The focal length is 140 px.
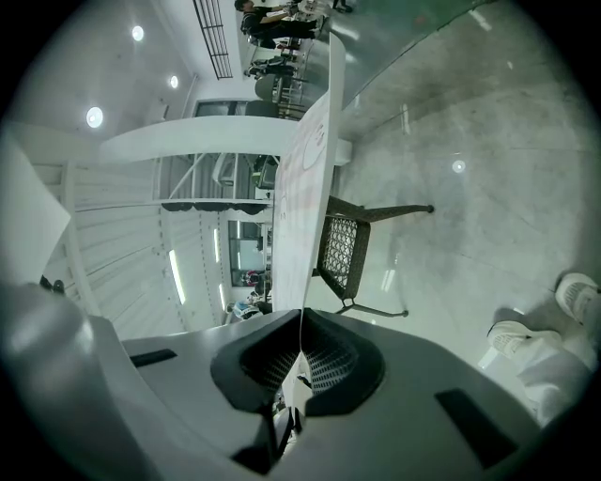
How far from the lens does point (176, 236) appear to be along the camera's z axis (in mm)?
3049

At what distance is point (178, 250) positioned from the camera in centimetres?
320.1

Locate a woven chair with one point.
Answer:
(343, 249)

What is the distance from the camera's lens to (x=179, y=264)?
3.23 m

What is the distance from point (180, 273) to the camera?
10.616 ft
